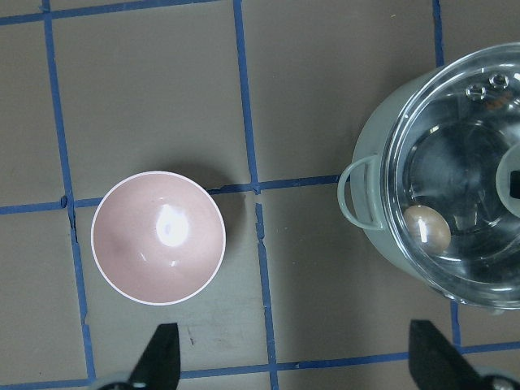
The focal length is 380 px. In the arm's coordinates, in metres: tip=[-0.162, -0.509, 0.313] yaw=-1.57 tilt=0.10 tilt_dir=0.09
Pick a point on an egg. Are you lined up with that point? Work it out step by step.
Egg: pixel (426, 227)
Going straight down, the gripper lands at: (276, 237)
Gap right in the picture ≈ 0.156 m
Gap up in the picture ≈ 0.019 m
Picture right, in the arm's axes = (cos(yaw), sin(yaw)) = (cos(-1.57), sin(-1.57)) = (0.001, -1.000)
Picture up, in the arm's axes = (-sin(yaw), cos(yaw)) = (1.000, 0.001)
Move = gap right × picture right + gap up × picture up = 0.156 × (0.001, -1.000) + 0.019 × (1.000, 0.001) = (0.019, -0.156) m
Target = tip + move = (-0.162, -0.509) + (0.019, -0.156) = (-0.143, -0.665) m
Length of the move = √(0.019² + (-0.156)²) = 0.157 m
Lined up (within 0.02 m)? 0.157 ≥ 0.02, so no
